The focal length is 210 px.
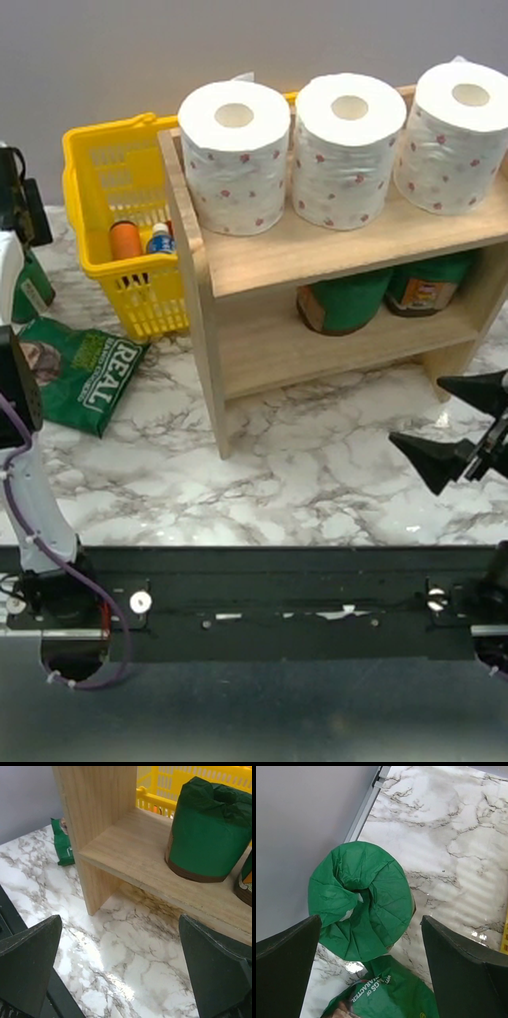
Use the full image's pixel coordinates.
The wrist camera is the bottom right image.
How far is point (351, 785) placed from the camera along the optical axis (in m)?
0.312

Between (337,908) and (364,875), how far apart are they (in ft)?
0.135

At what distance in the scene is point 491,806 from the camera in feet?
0.981

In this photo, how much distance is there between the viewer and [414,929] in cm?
30.5

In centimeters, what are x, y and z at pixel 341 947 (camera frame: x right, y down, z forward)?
(-4.0, 5.5, 20.2)

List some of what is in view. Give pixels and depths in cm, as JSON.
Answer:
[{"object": "loose roll", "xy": [386, 902], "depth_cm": 20.0}]

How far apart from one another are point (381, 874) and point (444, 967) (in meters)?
0.120

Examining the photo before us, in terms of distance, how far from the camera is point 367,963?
0.272 m

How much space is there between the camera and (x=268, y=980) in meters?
0.081

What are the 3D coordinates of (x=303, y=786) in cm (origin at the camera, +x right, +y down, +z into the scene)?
(-8.5, -11.4, 22.0)

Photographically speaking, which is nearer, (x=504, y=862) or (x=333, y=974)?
(x=504, y=862)

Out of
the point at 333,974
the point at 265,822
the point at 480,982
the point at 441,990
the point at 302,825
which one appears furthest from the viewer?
the point at 333,974

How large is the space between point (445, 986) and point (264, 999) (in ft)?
0.261

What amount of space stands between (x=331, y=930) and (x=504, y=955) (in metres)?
0.155

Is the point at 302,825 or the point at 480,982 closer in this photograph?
the point at 480,982

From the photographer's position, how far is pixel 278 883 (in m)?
0.247

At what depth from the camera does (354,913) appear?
0.650 ft

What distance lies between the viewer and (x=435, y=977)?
115 millimetres
